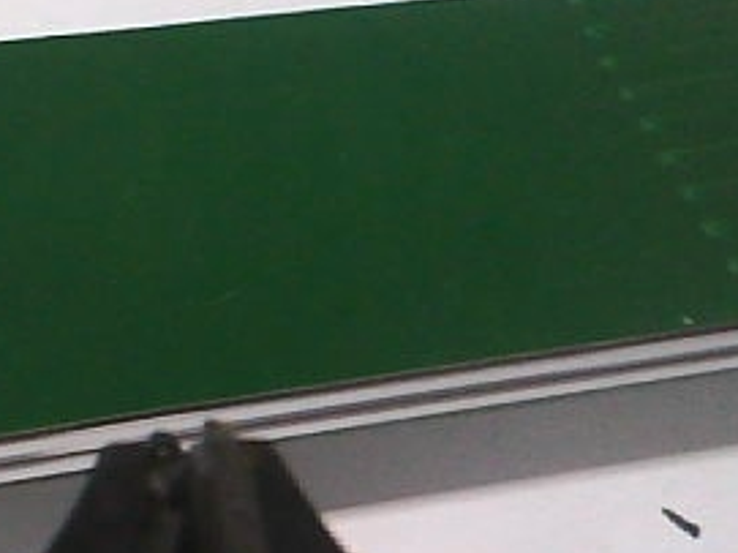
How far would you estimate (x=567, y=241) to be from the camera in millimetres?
406

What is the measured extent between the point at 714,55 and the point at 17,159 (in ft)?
0.772

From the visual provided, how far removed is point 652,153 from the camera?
0.434 meters

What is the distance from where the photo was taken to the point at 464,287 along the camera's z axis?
0.388 m

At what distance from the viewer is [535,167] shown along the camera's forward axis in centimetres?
42.2

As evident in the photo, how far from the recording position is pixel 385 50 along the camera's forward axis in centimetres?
44.6

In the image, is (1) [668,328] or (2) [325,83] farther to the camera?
(2) [325,83]

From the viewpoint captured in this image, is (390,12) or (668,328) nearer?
(668,328)

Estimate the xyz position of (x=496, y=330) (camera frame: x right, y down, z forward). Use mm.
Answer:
(35, 15, 380)

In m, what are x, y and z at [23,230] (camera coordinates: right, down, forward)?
(-0.099, -0.013, 0.376)

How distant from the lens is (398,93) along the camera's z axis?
434 mm

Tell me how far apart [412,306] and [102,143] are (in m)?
0.107

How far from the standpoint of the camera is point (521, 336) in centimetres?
38.0

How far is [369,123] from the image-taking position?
42.4cm

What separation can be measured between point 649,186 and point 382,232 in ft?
0.285

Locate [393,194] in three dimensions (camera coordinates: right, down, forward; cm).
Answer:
(0.7, -2.5, 40.7)

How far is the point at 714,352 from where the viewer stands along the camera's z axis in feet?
1.307

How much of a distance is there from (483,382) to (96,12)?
25.6 centimetres

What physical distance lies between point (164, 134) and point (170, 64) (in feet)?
0.105

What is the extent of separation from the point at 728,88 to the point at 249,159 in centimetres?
16.3
